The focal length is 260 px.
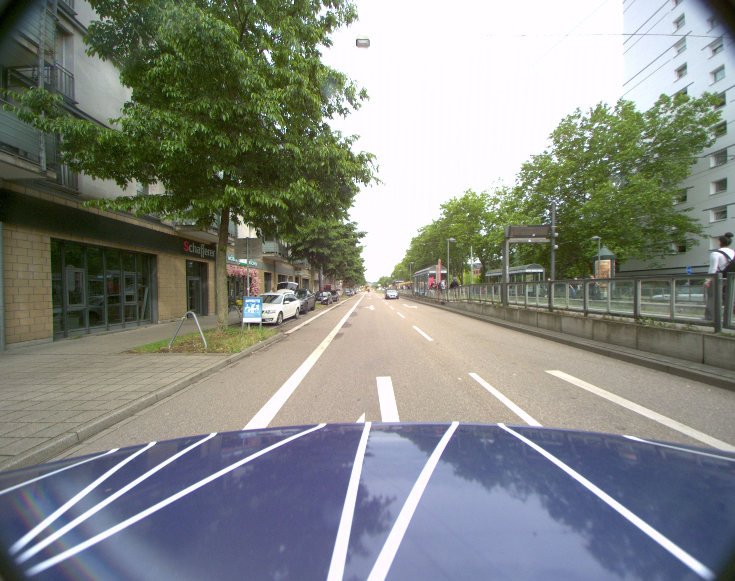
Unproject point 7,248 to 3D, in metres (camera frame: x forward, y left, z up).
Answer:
(6.41, 8.98, 1.11)

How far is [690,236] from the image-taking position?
80.6 ft

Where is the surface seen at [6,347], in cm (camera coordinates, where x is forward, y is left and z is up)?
(638, 895, -135)

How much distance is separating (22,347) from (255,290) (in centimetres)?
1374

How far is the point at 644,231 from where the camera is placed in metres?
28.4

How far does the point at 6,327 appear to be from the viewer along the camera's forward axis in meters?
6.38

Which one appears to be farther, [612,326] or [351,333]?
[351,333]

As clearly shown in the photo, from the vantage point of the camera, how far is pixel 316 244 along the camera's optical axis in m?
25.0

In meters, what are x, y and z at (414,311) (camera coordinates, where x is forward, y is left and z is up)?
(17.42, -3.09, -1.22)

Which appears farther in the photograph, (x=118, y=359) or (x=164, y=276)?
(x=164, y=276)

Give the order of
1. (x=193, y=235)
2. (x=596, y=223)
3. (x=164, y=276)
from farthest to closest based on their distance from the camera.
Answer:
(x=596, y=223) > (x=193, y=235) > (x=164, y=276)

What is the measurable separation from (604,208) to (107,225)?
3569 centimetres

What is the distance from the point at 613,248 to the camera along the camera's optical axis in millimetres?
26576

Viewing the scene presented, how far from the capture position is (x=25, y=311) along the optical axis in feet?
22.1

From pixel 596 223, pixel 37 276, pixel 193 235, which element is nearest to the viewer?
pixel 37 276

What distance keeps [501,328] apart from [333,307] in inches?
686

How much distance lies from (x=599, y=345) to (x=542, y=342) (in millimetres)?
1333

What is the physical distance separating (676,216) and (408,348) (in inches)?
1519

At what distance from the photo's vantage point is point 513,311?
9594mm

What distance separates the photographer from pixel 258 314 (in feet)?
29.8

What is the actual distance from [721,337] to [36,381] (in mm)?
11527

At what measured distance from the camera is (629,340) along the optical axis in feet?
17.1

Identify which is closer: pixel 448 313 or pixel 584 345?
pixel 584 345
